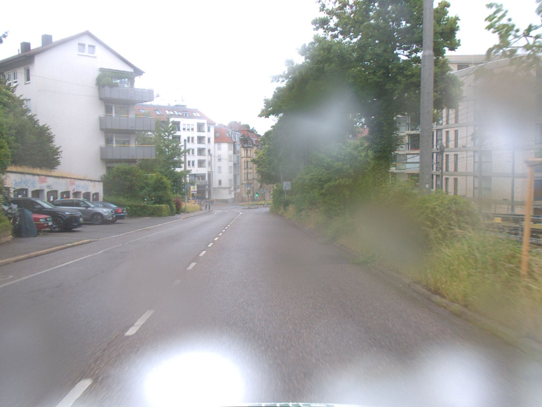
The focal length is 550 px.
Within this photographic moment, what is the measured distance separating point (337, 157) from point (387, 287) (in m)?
13.8

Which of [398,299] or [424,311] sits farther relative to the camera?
[398,299]

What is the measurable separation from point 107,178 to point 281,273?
43.0 meters

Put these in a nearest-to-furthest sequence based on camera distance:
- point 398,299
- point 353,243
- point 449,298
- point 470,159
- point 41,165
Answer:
point 449,298 → point 398,299 → point 353,243 → point 41,165 → point 470,159

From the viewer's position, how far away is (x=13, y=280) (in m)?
11.0

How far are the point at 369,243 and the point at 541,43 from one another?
24.5 ft

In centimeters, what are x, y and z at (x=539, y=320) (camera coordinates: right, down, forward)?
(289, 119, 594)

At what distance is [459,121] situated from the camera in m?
67.6

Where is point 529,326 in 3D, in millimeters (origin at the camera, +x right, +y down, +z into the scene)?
(2838, 1289, 6067)

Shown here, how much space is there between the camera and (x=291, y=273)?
37.8 ft

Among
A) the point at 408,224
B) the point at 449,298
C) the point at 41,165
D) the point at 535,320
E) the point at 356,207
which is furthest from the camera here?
the point at 41,165

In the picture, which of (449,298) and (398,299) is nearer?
(449,298)

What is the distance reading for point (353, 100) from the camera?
1689 centimetres

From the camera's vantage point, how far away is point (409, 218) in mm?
11992

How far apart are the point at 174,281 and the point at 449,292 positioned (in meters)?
4.91

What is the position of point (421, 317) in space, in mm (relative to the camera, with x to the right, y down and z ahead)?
(1974, 1416, 7195)

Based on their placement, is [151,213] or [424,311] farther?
[151,213]

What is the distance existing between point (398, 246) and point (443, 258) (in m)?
2.62

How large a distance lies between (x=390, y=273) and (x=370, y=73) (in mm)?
7934

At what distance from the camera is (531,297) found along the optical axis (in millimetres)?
6167

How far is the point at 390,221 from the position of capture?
13.3 metres

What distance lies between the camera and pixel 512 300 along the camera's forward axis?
6503mm

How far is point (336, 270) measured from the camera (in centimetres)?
1212
